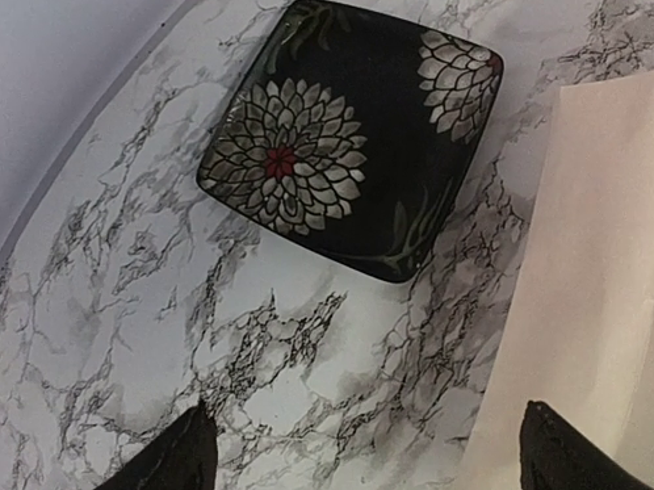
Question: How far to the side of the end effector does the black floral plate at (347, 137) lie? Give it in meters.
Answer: 0.014 m left

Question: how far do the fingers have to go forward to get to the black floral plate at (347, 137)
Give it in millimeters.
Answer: 267 mm

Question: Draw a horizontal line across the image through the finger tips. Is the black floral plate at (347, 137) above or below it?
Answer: above

